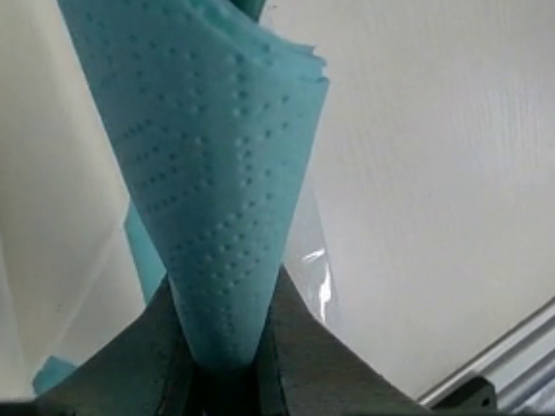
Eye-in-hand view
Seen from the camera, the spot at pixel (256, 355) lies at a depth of 0.10m.
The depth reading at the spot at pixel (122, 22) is 0.07m.
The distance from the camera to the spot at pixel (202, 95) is 0.07m.
